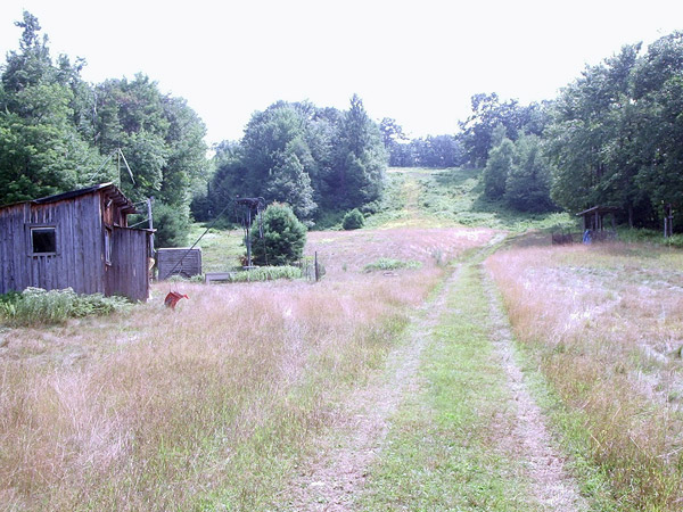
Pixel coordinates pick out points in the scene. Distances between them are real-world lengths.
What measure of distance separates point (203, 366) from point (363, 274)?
1999 cm

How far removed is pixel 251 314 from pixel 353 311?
2.59 metres

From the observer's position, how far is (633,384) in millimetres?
6297

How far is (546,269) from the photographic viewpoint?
2250 cm

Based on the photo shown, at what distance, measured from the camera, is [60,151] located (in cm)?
2995

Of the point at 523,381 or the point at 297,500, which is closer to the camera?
the point at 297,500

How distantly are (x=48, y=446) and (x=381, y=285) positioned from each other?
1425cm

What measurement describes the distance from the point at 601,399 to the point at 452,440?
77.0 inches

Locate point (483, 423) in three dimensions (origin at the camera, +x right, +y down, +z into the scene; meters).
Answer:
(1.65, 1.95, 5.62)

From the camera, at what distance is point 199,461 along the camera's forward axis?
4.62m

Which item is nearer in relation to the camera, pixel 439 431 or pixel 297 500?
pixel 297 500

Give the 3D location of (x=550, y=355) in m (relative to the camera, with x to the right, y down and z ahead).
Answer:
(3.54, 1.69, 8.17)

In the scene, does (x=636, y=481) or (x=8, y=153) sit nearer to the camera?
(x=636, y=481)

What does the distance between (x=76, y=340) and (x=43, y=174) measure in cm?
2310

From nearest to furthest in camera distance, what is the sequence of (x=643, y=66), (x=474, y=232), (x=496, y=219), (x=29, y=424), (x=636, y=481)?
(x=636, y=481) < (x=29, y=424) < (x=643, y=66) < (x=474, y=232) < (x=496, y=219)

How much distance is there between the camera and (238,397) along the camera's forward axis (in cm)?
617

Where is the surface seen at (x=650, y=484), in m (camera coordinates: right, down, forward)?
(2.55, 1.88, 3.98)

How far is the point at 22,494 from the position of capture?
13.1ft

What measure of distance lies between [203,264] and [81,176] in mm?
10241

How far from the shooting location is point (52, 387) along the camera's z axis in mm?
6129

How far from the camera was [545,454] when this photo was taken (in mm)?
4836

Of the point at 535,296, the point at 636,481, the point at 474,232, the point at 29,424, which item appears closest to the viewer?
the point at 636,481

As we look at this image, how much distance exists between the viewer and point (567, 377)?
6.78 m
